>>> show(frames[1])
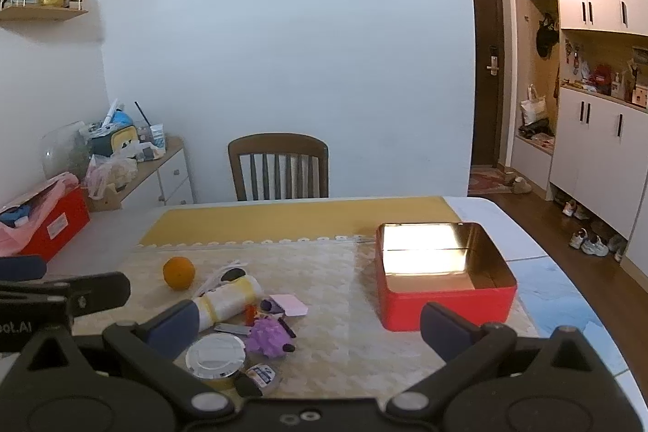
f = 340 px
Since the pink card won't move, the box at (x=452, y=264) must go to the left in the image to meet it.
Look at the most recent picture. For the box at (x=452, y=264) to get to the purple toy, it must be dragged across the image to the left.
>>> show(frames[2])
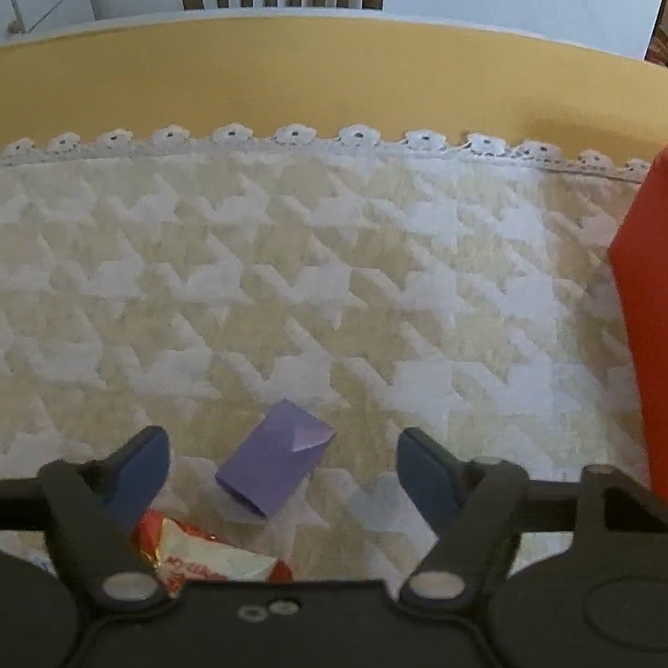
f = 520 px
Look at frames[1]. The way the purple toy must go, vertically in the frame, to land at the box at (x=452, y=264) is up.
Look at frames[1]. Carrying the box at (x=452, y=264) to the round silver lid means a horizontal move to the left in the frame.
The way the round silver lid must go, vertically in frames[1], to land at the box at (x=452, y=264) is up.
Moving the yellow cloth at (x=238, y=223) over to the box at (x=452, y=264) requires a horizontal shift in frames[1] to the right.
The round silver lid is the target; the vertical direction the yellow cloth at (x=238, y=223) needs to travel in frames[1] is down.
